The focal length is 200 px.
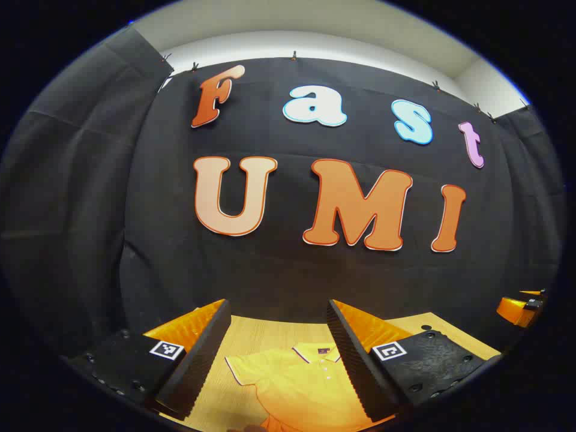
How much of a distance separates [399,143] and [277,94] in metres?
0.492

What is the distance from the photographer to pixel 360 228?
1.973 ft

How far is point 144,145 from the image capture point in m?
0.587

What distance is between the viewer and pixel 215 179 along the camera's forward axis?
62.4 cm

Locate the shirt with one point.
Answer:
[297, 384]

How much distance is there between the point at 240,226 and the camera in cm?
63.0

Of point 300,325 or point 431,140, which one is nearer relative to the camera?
point 431,140

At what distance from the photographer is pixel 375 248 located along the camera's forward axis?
23.49 inches

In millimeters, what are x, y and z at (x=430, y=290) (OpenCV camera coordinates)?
(579, 330, 559)

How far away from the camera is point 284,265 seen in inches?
25.15

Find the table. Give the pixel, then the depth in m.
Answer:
[267,336], 0.553 m

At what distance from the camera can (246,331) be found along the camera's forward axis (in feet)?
1.861

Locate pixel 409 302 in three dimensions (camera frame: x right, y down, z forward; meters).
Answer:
(0.501, 0.391, 0.592)

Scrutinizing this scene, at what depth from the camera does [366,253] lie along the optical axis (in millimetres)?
606

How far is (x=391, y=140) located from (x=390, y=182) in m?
0.173

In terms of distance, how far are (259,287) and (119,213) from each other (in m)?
0.648

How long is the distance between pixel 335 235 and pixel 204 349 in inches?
22.78
